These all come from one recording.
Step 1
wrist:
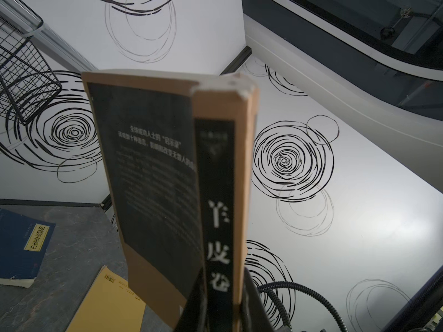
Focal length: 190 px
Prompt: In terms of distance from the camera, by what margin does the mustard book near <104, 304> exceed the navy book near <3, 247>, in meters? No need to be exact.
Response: About 0.08 m

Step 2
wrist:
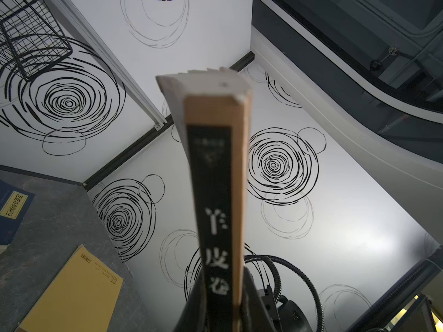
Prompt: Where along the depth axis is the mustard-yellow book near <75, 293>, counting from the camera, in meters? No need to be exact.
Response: About 0.47 m

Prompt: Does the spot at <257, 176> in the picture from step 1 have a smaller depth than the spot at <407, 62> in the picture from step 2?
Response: Yep

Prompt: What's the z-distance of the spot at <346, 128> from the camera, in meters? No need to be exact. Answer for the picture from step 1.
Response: About 0.72 m

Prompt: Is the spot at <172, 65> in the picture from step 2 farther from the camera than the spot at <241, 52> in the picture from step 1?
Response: Nope

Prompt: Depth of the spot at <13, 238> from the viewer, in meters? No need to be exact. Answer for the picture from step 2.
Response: About 0.41 m

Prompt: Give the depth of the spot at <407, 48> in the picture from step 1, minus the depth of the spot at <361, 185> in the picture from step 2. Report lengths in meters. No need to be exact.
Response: 0.98 m

